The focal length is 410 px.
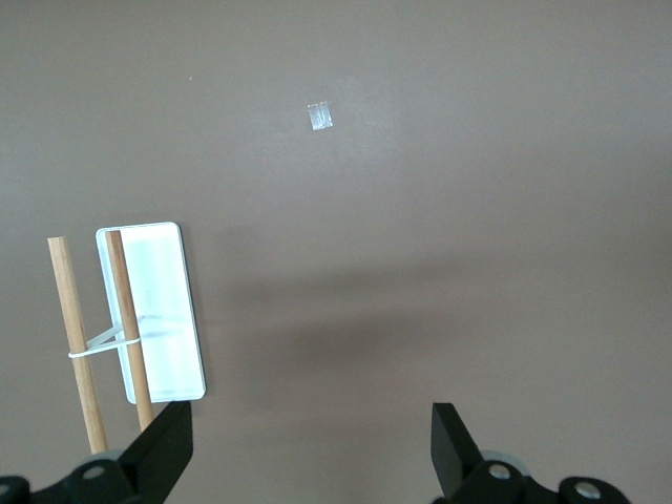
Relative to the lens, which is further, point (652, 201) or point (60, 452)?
point (60, 452)

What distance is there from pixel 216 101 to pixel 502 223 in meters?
0.38

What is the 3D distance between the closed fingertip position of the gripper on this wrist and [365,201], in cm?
37.1

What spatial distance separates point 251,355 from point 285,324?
0.06 m

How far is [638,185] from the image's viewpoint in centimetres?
50.1

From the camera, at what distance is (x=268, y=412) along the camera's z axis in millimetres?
559

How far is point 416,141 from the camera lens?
49.5cm

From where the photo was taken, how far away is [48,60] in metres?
0.48

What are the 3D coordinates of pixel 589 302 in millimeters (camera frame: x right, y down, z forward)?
(327, 61, 528)

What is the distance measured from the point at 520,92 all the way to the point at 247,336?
458mm

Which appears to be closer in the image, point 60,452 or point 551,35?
point 551,35

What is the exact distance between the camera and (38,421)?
0.57 meters

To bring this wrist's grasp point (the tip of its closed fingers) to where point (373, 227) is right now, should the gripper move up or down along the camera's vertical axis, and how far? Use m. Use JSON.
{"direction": "up", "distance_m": 0.099}

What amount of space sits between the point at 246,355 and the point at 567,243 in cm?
44.3

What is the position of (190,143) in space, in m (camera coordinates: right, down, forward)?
(-0.183, -0.139, 0.498)

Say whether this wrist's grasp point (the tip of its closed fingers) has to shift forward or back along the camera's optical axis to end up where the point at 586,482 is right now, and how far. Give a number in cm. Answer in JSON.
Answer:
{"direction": "back", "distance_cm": 6.7}

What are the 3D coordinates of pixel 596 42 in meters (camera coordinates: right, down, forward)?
(0.302, -0.251, 0.473)

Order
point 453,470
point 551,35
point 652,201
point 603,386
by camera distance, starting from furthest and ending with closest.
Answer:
point 603,386
point 652,201
point 551,35
point 453,470

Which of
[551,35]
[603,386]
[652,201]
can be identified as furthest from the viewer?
[603,386]

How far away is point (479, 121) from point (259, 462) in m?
0.54

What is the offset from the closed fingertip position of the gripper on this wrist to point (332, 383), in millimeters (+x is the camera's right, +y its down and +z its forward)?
(1, 110, 387)

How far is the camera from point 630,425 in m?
0.56

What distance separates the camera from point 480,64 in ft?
1.57

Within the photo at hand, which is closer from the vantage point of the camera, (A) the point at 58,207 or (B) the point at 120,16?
(B) the point at 120,16

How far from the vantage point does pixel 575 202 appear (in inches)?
19.90

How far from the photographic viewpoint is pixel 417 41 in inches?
18.70

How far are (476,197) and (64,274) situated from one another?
45.8 cm
